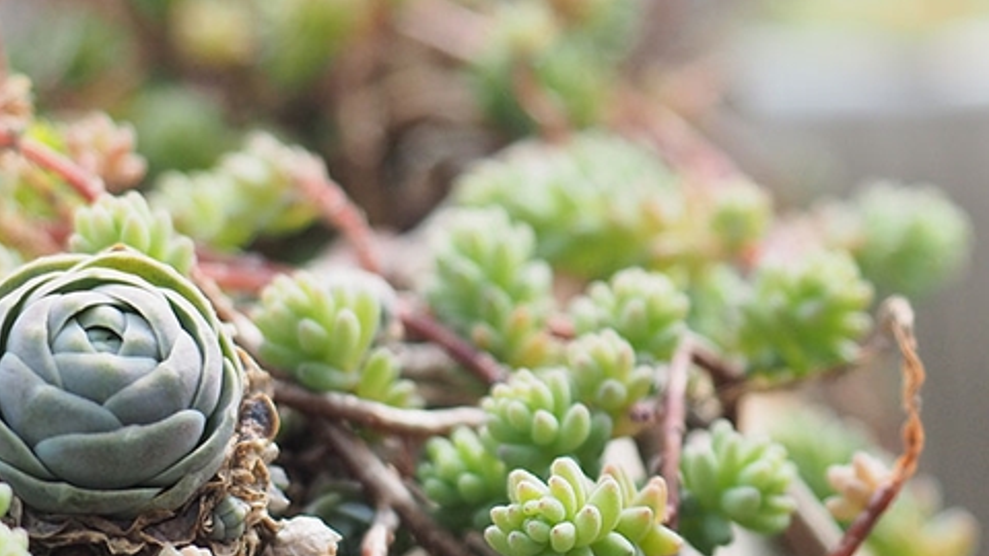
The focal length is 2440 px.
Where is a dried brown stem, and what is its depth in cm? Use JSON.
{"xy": [874, 503], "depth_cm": 25.8}
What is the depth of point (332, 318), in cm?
25.4
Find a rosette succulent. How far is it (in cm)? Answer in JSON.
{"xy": [97, 384], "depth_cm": 22.1}
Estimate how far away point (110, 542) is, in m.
0.230
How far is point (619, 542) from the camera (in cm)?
23.6
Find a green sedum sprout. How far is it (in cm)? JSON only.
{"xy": [582, 530], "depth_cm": 23.3}
